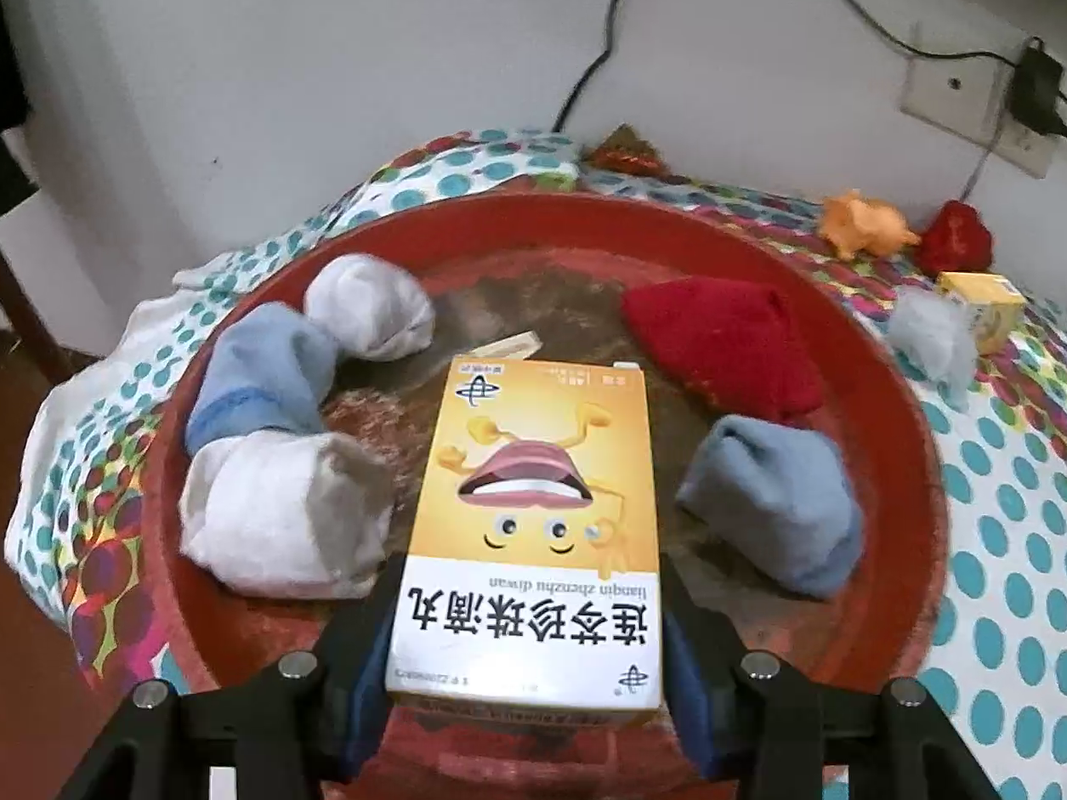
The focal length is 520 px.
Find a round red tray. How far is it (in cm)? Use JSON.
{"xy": [924, 450], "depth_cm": 16.5}
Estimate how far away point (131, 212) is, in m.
0.618
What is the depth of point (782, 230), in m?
0.344
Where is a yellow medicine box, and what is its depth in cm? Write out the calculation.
Pixel: (533, 509)
Opposite edges: (412, 529), (658, 544)
Apparent span = √((658 − 412)² + (544 − 529)²) = 246 px
True span ≈ 4.9 cm
Depth = focal length × true span ÷ apparent span = 520 × 4.9 ÷ 246 = 10.4 cm
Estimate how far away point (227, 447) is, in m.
0.169
